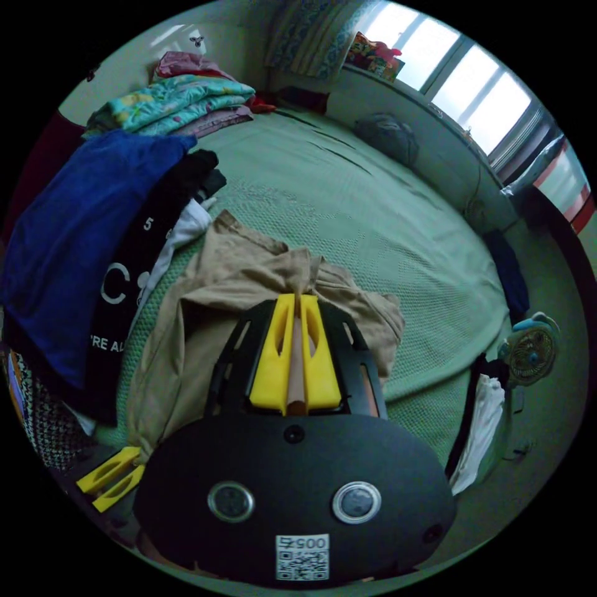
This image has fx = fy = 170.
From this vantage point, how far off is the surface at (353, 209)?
35.0 centimeters.
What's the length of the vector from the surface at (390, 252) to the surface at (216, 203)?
35.2 centimeters.
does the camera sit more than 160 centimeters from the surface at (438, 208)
No.
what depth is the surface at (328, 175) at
38.9 centimeters.
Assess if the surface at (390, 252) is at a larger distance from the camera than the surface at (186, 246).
Yes.
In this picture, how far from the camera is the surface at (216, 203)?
25.3 centimeters.
